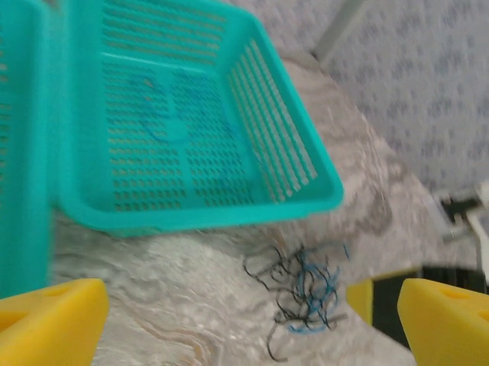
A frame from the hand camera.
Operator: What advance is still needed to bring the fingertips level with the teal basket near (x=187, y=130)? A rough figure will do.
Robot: 33 cm
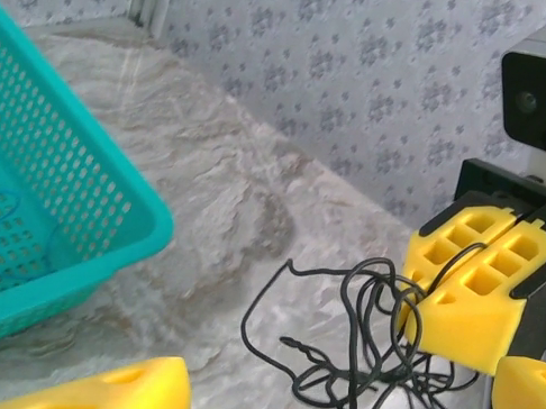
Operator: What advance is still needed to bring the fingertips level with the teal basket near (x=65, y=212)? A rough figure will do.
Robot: 26 cm
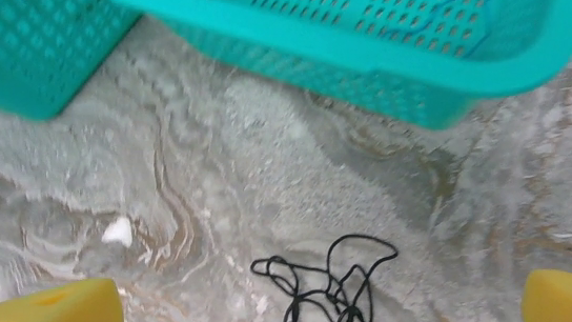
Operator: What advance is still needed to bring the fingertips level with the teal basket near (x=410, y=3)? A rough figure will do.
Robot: 24 cm
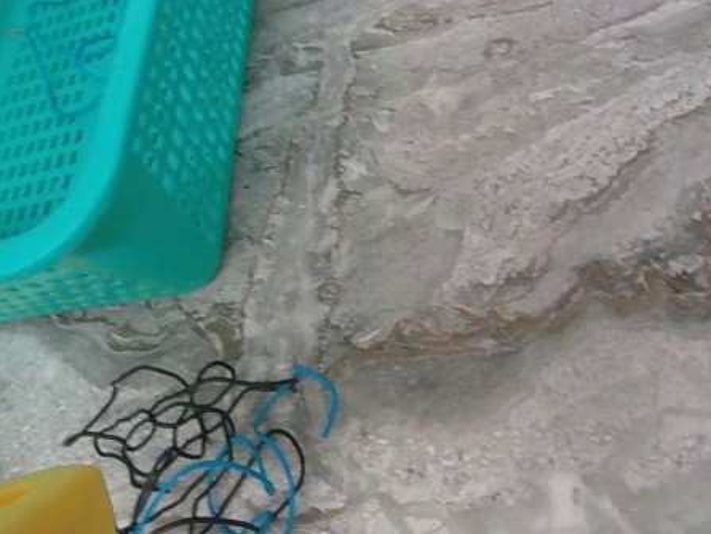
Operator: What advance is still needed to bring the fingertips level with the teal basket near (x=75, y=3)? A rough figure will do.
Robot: 37 cm
